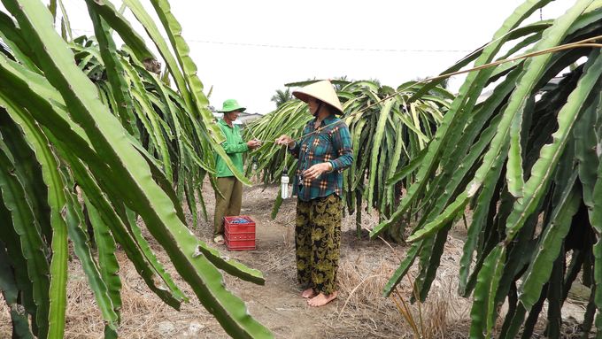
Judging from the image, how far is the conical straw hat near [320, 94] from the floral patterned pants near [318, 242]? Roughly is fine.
1.1 metres or so.
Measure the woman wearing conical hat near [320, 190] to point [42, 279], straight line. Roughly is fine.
About 2.3 metres apart.
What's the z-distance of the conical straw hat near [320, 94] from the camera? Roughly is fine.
3.7 metres or so.
